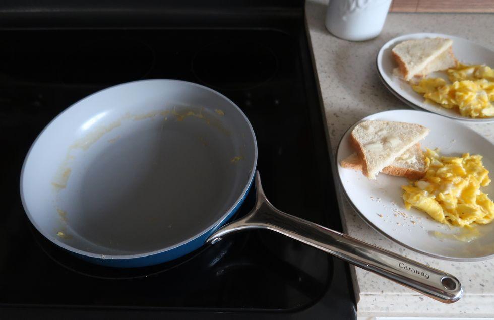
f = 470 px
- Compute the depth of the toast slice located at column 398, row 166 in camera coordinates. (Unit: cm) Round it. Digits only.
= 48
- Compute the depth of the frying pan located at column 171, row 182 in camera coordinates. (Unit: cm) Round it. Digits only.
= 52
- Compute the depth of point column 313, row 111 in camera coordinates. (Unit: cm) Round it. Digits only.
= 59
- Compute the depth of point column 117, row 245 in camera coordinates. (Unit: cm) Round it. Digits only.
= 46
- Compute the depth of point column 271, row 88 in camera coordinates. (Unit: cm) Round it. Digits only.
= 63
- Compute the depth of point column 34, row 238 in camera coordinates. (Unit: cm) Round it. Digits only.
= 47
